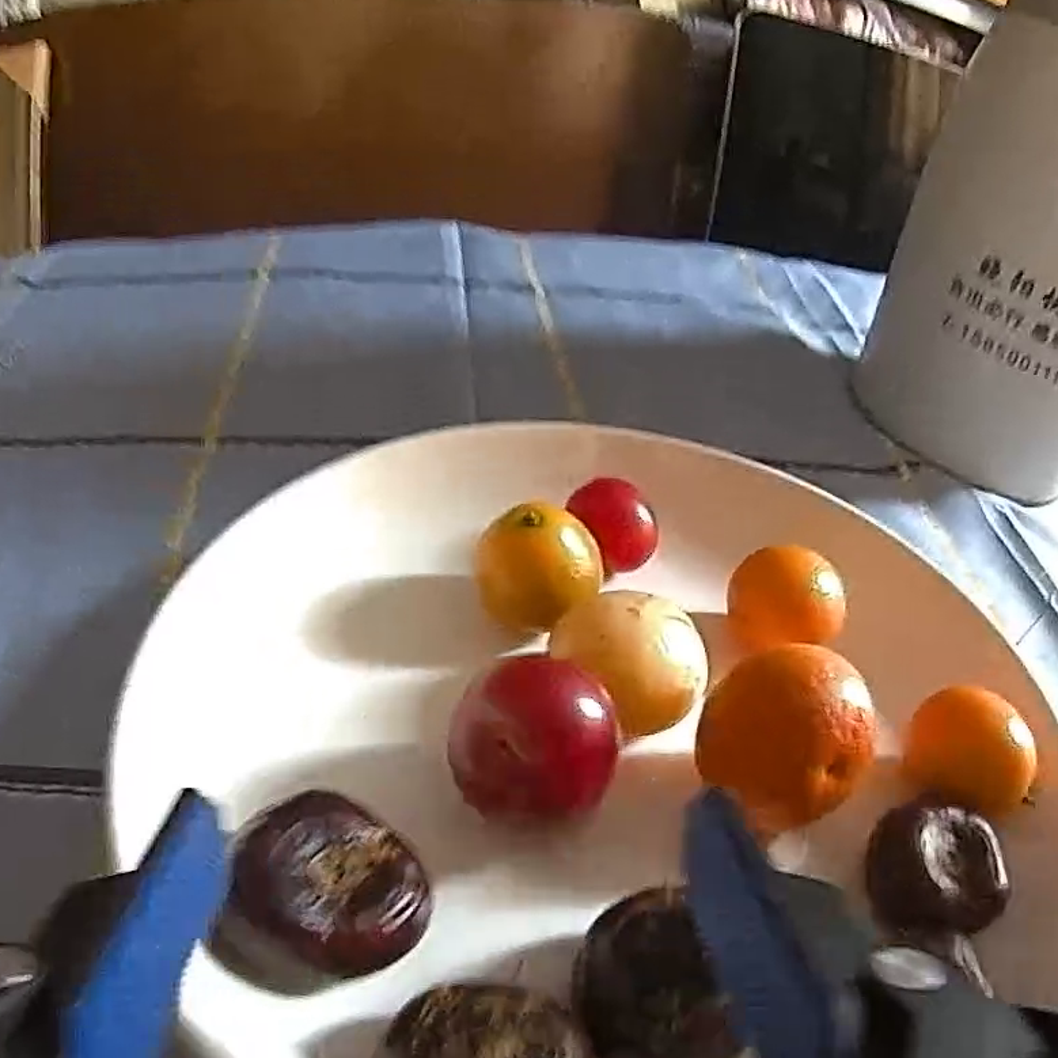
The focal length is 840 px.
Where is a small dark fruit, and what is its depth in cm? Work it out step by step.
Location: (323, 873)
Edges: (246, 827), (417, 941)
Span in the image = √((417 − 246)² + (941 − 827)²) = 206 px
Actual span ≈ 4.2 cm
Distance = focal length × actual span / span in the image = 840 × 4.2 / 206 = 17.1 cm
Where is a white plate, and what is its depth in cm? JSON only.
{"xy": [315, 647], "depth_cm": 23.4}
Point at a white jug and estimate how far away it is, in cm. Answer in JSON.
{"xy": [1024, 261], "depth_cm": 29.1}
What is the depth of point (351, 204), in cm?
98.9
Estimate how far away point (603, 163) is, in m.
0.994
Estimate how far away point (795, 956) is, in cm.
7.7
